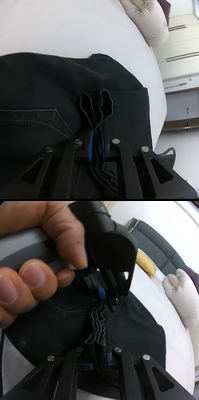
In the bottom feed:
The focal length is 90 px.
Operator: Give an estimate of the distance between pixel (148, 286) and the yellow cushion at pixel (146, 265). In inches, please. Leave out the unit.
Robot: 13.2
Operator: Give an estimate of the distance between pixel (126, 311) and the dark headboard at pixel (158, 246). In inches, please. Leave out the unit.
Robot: 67.4
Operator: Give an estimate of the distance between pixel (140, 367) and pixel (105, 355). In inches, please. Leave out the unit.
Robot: 1.3
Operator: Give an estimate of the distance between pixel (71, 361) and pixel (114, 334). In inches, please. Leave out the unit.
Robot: 4.1
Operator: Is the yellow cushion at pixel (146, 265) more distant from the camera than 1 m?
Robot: Nope
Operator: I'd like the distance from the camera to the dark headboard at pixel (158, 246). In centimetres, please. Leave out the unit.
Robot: 123.7
